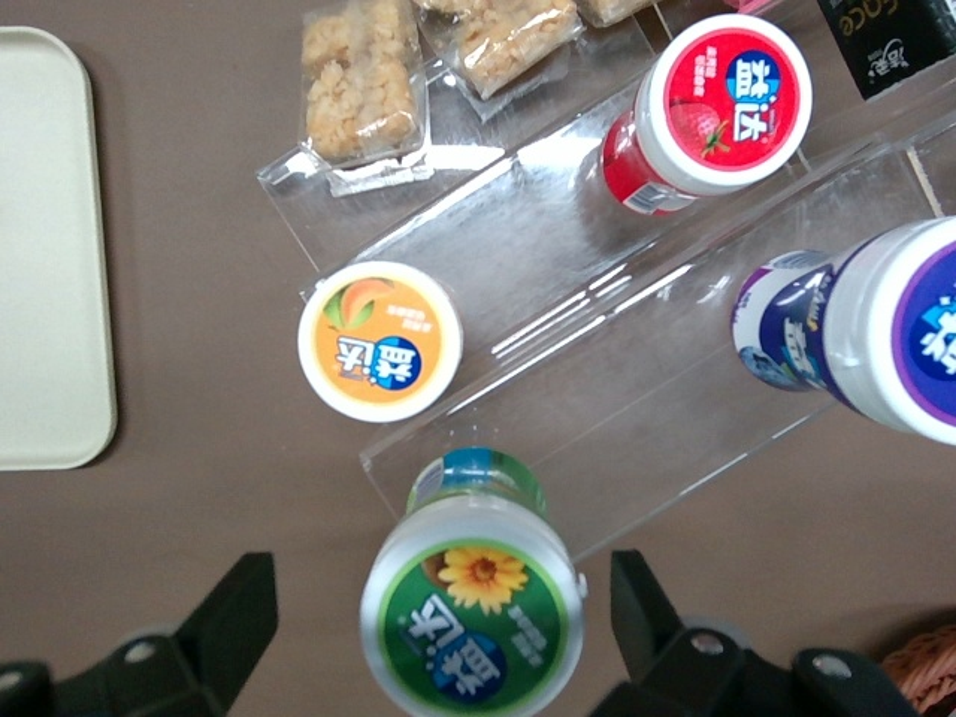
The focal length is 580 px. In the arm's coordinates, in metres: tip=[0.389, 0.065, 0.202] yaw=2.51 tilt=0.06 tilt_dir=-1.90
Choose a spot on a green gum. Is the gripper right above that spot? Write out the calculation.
Green gum: at (471, 622)
Where the gripper would land: (448, 557)
Error right in the picture ≈ 0.007 m
Error up in the picture ≈ -0.008 m
Picture right, in the arm's axes = (cos(yaw), sin(yaw)) = (cos(2.51), sin(2.51)) = (-0.807, 0.590)
Picture up, in the arm's axes = (-sin(yaw), cos(yaw)) = (-0.590, -0.807)
Move = error right × picture right + error up × picture up = 0.007 × (-0.807, 0.590) + (-0.008) × (-0.590, -0.807) = (-0.001, 0.011) m
Goal = tip + move = (0.389, 0.065) + (-0.001, 0.011) = (0.388, 0.076) m
Distance to move = √((-0.001)² + 0.011²) = 0.011 m
Lined up (within 0.02 m)? 0.011 < 0.02, so yes
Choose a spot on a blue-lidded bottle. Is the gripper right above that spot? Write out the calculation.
Blue-lidded bottle: at (896, 327)
Where the gripper would land: (448, 557)
Error right in the picture ≈ 0.107 m
Error up in the picture ≈ 0.059 m
Picture right, in the arm's axes = (cos(yaw), sin(yaw)) = (cos(2.51), sin(2.51)) = (-0.807, 0.590)
Picture up, in the arm's axes = (-sin(yaw), cos(yaw)) = (-0.590, -0.807)
Move = error right × picture right + error up × picture up = 0.107 × (-0.807, 0.590) + 0.059 × (-0.590, -0.807) = (-0.121, 0.016) m
Goal = tip + move = (0.389, 0.065) + (-0.121, 0.016) = (0.268, 0.081) m
Distance to move = √((-0.121)² + 0.016²) = 0.122 m
Lined up (within 0.02 m)? 0.122 ≥ 0.02, so no
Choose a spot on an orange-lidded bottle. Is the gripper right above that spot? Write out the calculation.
Orange-lidded bottle: at (380, 339)
Where the gripper would land: (448, 557)
Error right in the picture ≈ -0.025 m
Error up in the picture ≈ 0.057 m
Picture right, in the arm's axes = (cos(yaw), sin(yaw)) = (cos(2.51), sin(2.51)) = (-0.807, 0.590)
Picture up, in the arm's axes = (-sin(yaw), cos(yaw)) = (-0.590, -0.807)
Move = error right × picture right + error up × picture up = -0.025 × (-0.807, 0.590) + 0.057 × (-0.590, -0.807) = (-0.013, -0.061) m
Goal = tip + move = (0.389, 0.065) + (-0.013, -0.061) = (0.376, 0.004) m
Distance to move = √((-0.013)² + (-0.061)²) = 0.062 m
Lined up (within 0.02 m)? 0.062 ≥ 0.02, so no
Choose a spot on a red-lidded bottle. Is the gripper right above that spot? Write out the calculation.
Red-lidded bottle: at (717, 106)
Where the gripper would land: (448, 557)
Error right in the picture ≈ 0.088 m
Error up in the picture ≈ 0.131 m
Picture right, in the arm's axes = (cos(yaw), sin(yaw)) = (cos(2.51), sin(2.51)) = (-0.807, 0.590)
Picture up, in the arm's axes = (-sin(yaw), cos(yaw)) = (-0.590, -0.807)
Move = error right × picture right + error up × picture up = 0.088 × (-0.807, 0.590) + 0.131 × (-0.590, -0.807) = (-0.148, -0.054) m
Goal = tip + move = (0.389, 0.065) + (-0.148, -0.054) = (0.241, 0.011) m
Distance to move = √((-0.148)² + (-0.054)²) = 0.158 m
Lined up (within 0.02 m)? 0.158 ≥ 0.02, so no
